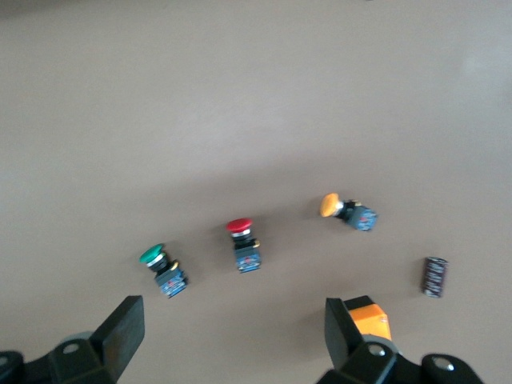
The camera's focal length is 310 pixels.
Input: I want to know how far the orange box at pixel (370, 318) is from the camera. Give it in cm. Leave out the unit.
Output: 47.0
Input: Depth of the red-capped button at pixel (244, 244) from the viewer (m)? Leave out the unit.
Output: 0.479
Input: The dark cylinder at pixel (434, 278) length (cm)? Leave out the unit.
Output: 6.6
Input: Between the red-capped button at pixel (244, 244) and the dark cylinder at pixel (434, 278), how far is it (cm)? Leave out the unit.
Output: 32.2
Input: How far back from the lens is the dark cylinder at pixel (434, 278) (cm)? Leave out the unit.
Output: 50.9
